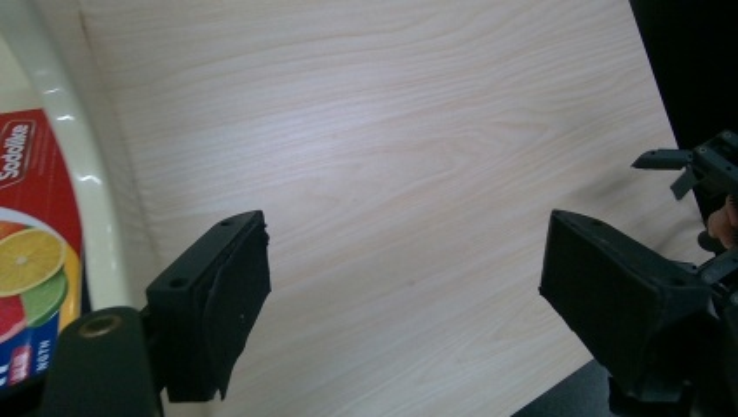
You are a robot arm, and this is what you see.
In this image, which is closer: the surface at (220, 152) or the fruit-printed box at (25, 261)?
The fruit-printed box at (25, 261)
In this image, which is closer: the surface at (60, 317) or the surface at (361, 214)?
The surface at (60, 317)
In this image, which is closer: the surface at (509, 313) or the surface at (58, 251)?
The surface at (58, 251)
